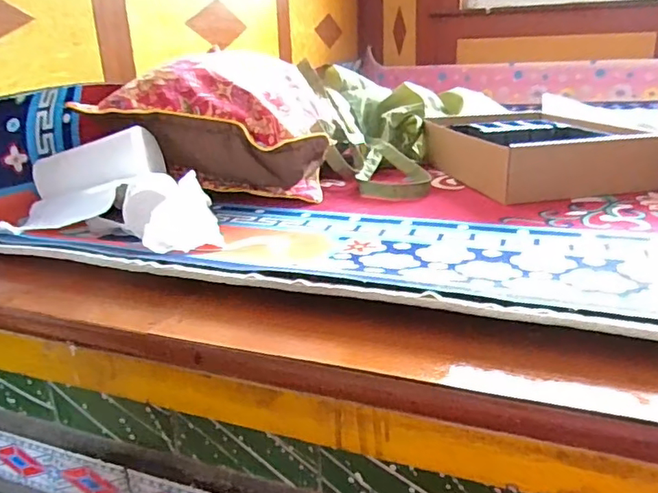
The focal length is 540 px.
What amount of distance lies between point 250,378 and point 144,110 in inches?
20.00

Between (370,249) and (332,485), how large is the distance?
0.865ft

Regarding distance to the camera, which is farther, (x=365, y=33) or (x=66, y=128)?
(x=365, y=33)

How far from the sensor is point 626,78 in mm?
1931

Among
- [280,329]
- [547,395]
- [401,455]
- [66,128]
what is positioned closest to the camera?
[547,395]

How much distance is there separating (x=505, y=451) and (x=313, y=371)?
0.474 feet

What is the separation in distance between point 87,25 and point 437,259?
73.1 centimetres

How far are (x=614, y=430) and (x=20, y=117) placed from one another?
82.6 cm

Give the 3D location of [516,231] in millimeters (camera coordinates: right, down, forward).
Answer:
(234, -19, 675)

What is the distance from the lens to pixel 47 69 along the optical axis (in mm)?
866

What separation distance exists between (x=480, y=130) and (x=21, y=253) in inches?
30.76

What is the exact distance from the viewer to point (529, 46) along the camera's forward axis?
2.131 meters

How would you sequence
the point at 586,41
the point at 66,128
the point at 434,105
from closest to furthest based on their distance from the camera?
the point at 66,128 < the point at 434,105 < the point at 586,41

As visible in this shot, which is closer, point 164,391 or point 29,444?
point 164,391

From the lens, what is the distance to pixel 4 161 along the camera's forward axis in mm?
785

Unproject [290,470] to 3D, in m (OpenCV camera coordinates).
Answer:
(-0.034, 0.198, 0.475)

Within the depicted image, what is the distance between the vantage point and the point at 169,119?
31.07 inches

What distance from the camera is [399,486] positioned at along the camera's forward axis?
43.7 cm

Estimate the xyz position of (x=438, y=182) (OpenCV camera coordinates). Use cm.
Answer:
(19.0, -11.1, 94.1)

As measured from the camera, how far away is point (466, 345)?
1.326ft

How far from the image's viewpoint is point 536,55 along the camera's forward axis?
2.126m

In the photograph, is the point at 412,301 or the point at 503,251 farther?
the point at 503,251

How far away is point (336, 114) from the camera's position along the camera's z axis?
39.27 inches
